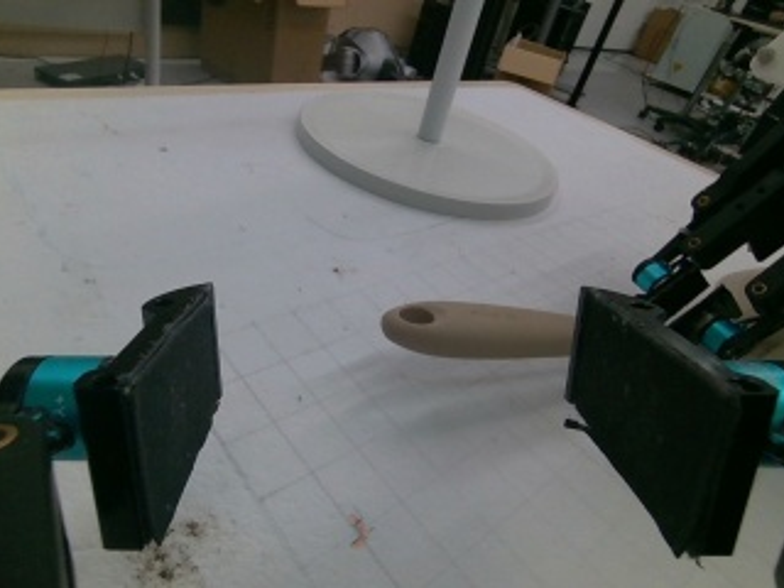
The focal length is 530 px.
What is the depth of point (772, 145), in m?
0.229
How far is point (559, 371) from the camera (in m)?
0.244
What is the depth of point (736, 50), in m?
3.330
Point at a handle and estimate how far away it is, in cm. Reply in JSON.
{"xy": [449, 329], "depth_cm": 19.5}
